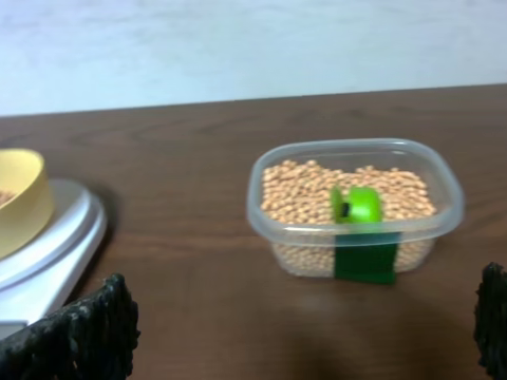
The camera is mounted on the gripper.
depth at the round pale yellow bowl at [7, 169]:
31.3 cm
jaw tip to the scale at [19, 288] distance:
27.9 cm
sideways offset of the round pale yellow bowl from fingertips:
27.0 cm left
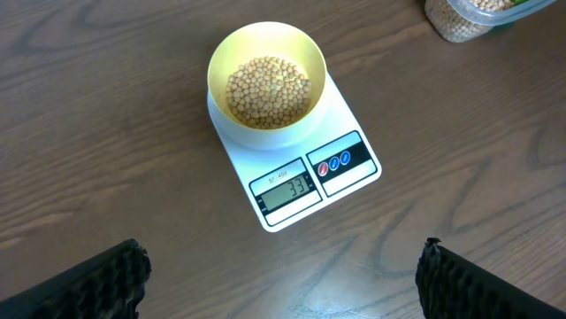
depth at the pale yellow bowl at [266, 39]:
31.2 cm
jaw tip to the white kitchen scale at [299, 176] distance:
23.2 cm
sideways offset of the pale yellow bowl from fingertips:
2.0 cm left
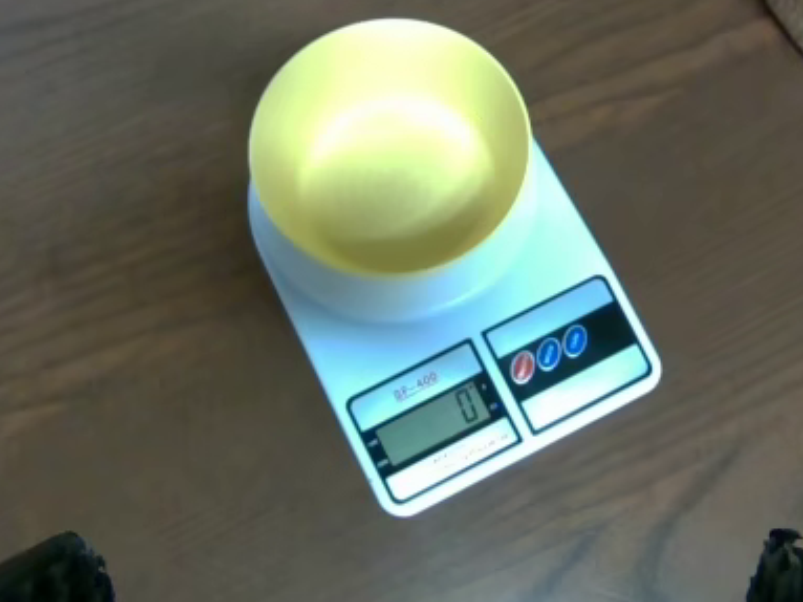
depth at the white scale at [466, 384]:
32.7 cm
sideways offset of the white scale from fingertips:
1.6 cm right
